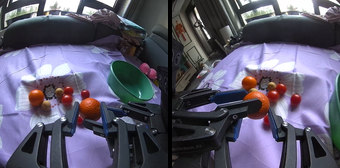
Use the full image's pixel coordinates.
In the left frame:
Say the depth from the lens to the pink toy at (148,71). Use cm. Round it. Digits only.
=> 48
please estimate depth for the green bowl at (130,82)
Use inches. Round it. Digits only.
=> 13
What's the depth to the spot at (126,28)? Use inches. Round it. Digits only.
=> 20
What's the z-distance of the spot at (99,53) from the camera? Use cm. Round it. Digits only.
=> 46
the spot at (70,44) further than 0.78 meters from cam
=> no
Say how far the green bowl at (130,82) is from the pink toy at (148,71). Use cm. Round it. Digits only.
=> 34
